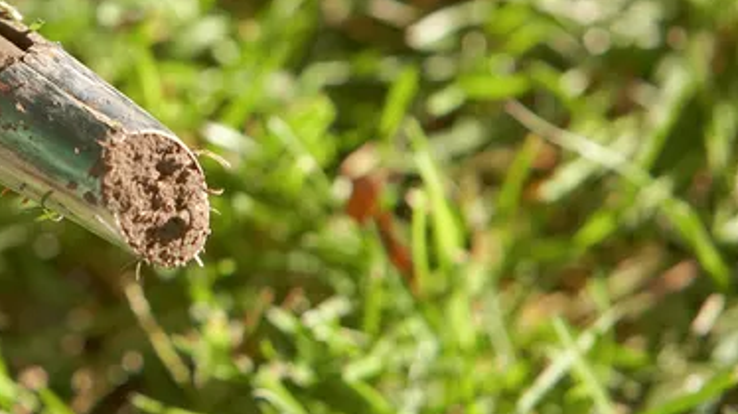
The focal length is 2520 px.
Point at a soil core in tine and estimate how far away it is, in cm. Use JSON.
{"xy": [156, 196], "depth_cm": 32.4}
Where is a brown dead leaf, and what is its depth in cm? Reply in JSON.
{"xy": [375, 207], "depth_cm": 45.4}
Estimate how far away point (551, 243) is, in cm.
46.0
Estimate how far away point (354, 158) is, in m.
0.469
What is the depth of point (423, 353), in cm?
42.3
